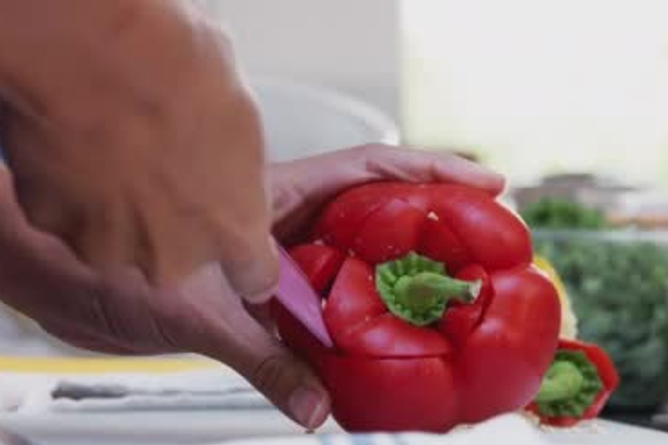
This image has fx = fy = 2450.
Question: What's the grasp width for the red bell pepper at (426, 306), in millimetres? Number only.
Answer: 96

